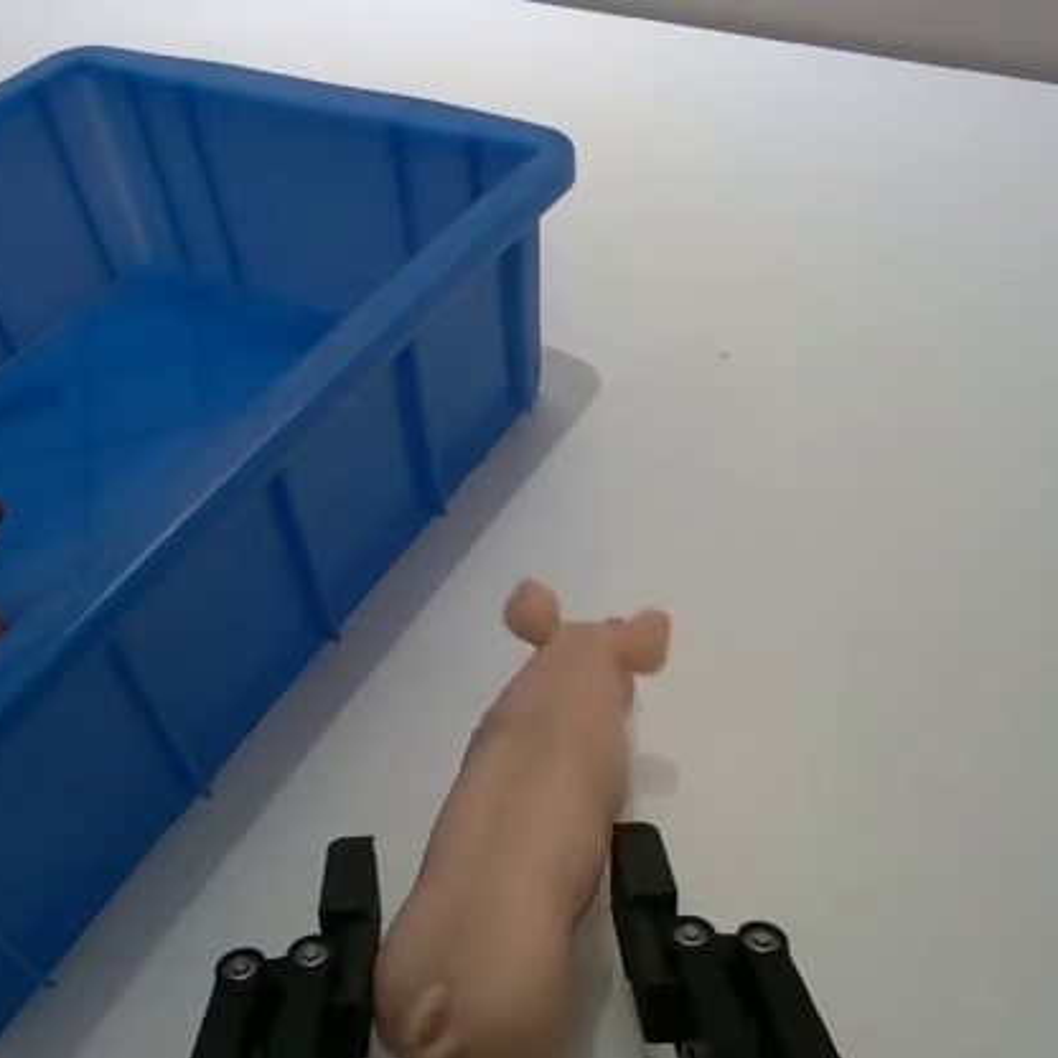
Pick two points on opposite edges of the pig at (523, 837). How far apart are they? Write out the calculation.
True size ≈ 2.9 cm
Endpoints: (439, 816), (607, 858)
Apparent size = √((607 − 439)² + (858 − 816)²) = 173 px
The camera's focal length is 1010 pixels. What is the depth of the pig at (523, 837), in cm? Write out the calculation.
Depth = focal length × true size ÷ apparent size = 1010 × 2.9 ÷ 173 = 16.9 cm
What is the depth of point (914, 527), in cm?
25.0
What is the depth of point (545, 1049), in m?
0.151
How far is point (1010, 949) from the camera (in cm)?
18.3
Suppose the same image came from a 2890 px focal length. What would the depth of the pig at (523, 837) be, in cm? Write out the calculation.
Depth = focal length × true size ÷ apparent size = 2890 × 2.9 ÷ 173 = 48.4 cm
